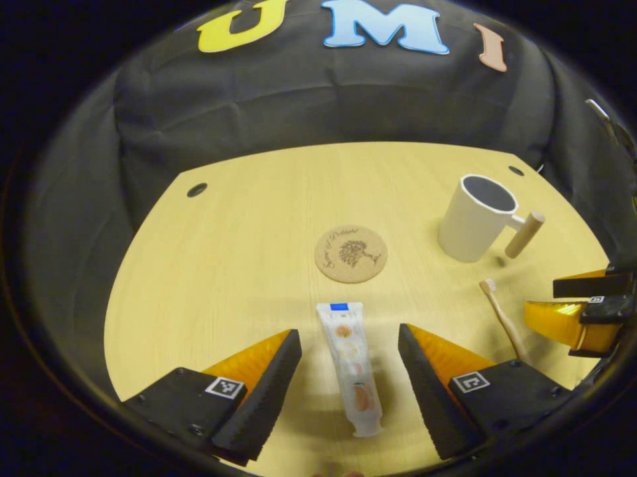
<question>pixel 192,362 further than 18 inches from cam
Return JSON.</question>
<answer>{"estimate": false}</answer>
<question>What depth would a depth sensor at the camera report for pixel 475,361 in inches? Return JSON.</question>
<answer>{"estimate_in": 2.7}</answer>
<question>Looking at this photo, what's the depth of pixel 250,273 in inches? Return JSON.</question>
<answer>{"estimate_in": 11.0}</answer>
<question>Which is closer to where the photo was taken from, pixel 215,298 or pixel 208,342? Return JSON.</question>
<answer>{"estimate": "pixel 208,342"}</answer>
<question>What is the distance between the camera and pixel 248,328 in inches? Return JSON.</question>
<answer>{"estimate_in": 8.8}</answer>
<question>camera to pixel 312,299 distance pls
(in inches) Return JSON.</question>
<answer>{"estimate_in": 9.7}</answer>
